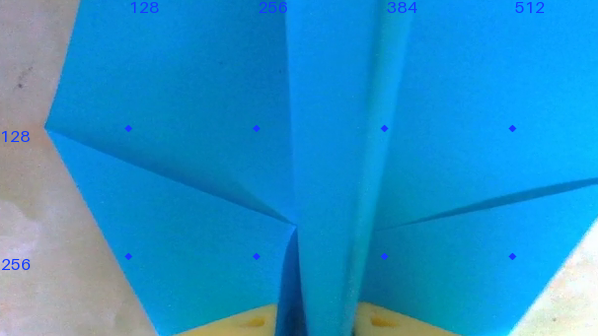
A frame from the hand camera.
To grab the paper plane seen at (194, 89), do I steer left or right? left
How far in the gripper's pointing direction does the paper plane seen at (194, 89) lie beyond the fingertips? 0.010 meters
